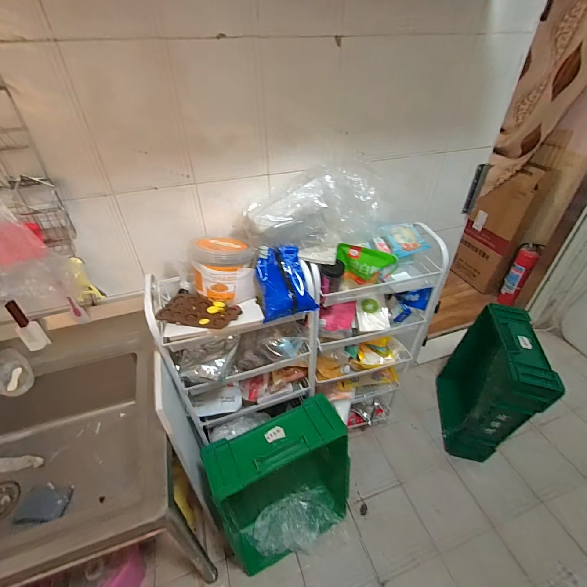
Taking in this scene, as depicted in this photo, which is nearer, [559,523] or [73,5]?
[73,5]

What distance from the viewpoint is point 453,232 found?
1.23m

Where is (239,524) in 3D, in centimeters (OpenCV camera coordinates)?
(-20.1, 86.2, 118.8)

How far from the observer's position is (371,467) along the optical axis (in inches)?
54.35

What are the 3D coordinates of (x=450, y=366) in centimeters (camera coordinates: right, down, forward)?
(77.1, 35.9, 156.1)

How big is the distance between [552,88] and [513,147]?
12.73 inches

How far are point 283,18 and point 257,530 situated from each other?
1.57m

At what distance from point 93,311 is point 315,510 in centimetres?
105.6

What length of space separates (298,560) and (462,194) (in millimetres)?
1430

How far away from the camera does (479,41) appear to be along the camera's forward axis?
34.37 inches

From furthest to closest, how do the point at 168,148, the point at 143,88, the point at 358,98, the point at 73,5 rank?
the point at 358,98
the point at 168,148
the point at 143,88
the point at 73,5

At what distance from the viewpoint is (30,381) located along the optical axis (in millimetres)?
865

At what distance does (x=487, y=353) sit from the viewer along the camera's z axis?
139.6cm

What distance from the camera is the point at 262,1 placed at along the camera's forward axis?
2.179ft

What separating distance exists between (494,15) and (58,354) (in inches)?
59.25

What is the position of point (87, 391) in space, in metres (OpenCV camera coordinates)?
(-0.830, 0.394, 1.283)

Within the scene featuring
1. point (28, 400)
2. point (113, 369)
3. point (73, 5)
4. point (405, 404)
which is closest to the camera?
point (73, 5)

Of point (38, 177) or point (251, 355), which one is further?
point (251, 355)

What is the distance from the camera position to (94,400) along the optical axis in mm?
1293

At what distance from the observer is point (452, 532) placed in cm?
118.4

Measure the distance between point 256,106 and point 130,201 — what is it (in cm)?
39.8

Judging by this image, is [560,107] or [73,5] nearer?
[73,5]

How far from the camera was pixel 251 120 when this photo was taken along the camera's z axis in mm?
802
